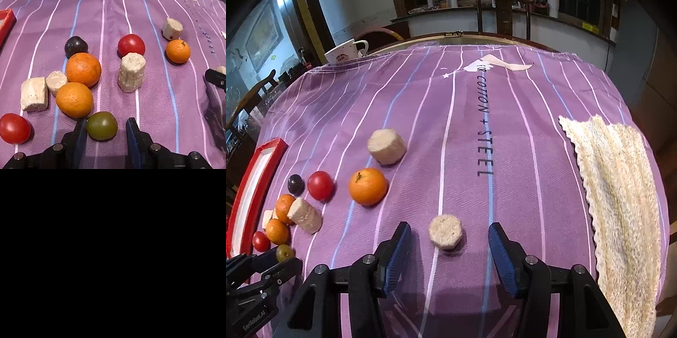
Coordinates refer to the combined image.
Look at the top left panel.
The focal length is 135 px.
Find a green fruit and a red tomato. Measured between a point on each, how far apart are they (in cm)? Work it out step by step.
Green fruit: at (102, 125), depth ≈ 10.7 cm
Red tomato: at (14, 128), depth ≈ 9.5 cm
Difference across the image ≈ 7.8 cm
Depth difference = 10.7 − 9.5 = 1.2 cm
Total distance = √(difference across the image² + depth difference²) = √(7.8² + 1.2²) = 7.9 cm
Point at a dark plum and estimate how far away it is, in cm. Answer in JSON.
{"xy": [76, 46], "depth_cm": 14.4}
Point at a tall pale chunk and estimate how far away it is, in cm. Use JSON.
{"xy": [132, 72], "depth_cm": 11.9}
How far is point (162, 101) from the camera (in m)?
0.14
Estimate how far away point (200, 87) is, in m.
0.15
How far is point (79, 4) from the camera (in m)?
0.21
